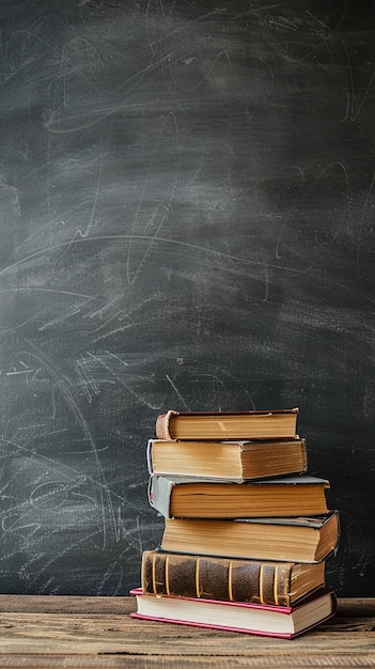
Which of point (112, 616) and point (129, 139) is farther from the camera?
point (129, 139)

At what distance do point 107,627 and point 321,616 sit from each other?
416mm

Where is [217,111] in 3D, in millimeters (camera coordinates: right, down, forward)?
(74, -549, 2045)

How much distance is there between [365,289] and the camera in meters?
1.98

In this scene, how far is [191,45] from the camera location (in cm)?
206

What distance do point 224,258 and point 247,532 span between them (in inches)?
27.3

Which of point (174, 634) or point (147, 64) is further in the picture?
point (147, 64)

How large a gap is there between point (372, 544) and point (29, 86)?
1392 mm

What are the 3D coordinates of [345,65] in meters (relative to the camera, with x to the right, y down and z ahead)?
(0.39, -0.66, 2.04)

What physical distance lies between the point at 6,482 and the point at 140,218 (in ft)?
2.33

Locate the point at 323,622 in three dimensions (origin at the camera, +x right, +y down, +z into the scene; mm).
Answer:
(265, 562, 1620)

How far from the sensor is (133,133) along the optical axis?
2.05 m

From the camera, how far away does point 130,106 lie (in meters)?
2.06

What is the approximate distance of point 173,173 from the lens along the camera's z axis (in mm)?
2035

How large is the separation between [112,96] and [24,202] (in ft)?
1.13

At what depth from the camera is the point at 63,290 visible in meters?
2.02

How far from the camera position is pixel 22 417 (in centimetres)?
198

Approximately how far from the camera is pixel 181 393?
77.4 inches

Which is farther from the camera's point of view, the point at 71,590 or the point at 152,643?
the point at 71,590

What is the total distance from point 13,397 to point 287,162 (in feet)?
2.86

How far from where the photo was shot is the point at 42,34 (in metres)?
2.09
